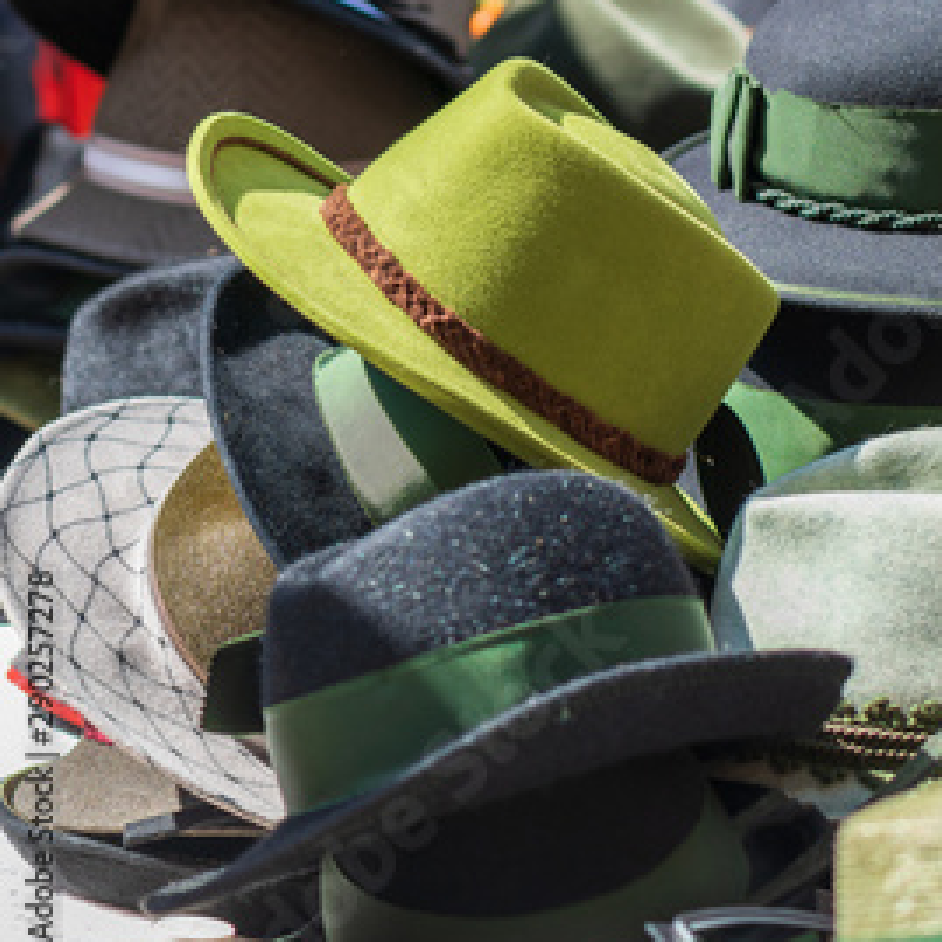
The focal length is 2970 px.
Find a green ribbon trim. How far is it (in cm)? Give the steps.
Position in the image: (460, 695)
Opposite edges: (274, 761), (702, 607)
Apparent span = sqrt((702 - 274)^2 + (761 - 607)^2) = 455 px
Real span ≈ 17.8 cm
Depth = focal length * real span / apparent span = 2970 * 17.8 / 455 = 116.2 cm
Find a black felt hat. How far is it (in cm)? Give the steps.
Position in the image: (492, 670)
Opposite edges: (155, 901), (842, 663)
Apparent span = sqrt((842 - 155)^2 + (901 - 663)^2) = 727 px
Real span ≈ 28.6 cm
Depth = focal length * real span / apparent span = 2970 * 28.6 / 727 = 116.8 cm
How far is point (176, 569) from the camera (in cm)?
138.7
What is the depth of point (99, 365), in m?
1.696
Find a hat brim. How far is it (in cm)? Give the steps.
Position in the image: (555, 751)
Opposite edges: (148, 905), (842, 660)
Apparent span = sqrt((842 - 148)^2 + (905 - 660)^2) = 736 px
Real span ≈ 28.2 cm
Depth = focal length * real span / apparent span = 2970 * 28.2 / 736 = 113.8 cm
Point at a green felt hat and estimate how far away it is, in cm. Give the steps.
Position in the image: (513, 278)
Opposite edges: (197, 131), (730, 376)
Apparent span = sqrt((730 - 197)^2 + (376 - 131)^2) = 587 px
Real span ≈ 26.8 cm
Depth = focal length * real span / apparent span = 2970 * 26.8 / 587 = 135.6 cm
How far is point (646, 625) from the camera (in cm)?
118.6
